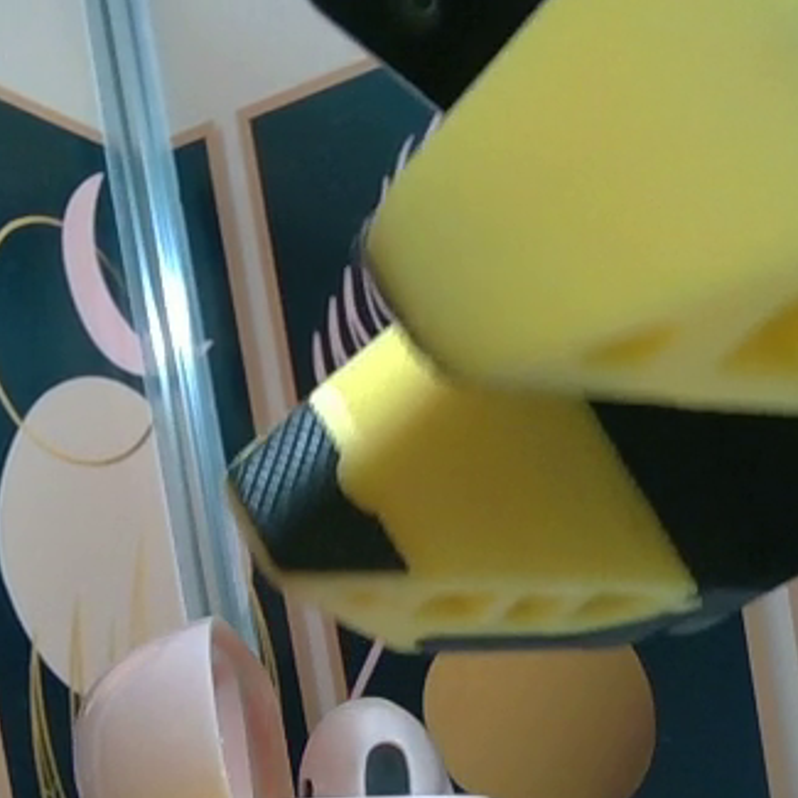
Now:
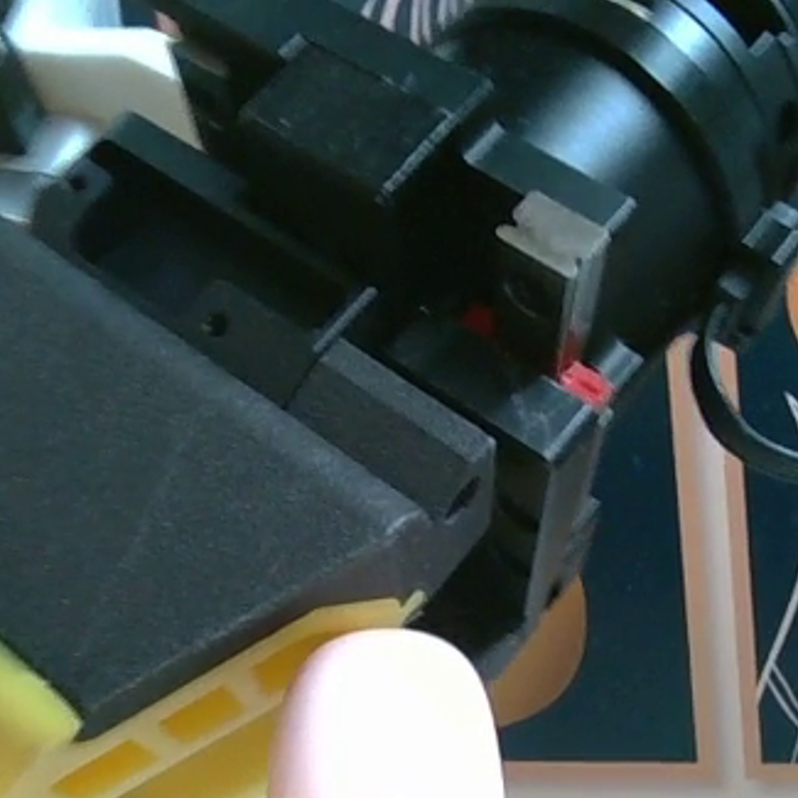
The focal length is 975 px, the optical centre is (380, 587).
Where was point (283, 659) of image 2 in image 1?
out of view
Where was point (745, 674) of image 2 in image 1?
out of view
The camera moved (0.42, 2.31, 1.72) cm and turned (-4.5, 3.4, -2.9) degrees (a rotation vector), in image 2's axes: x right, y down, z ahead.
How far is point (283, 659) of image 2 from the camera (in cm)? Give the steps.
In image 1: out of view, so can't triangulate
Estimated depth ≈ 9.8 cm
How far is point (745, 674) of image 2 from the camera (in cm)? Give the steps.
In image 1: out of view, so can't triangulate
Estimated depth ≈ 65.3 cm
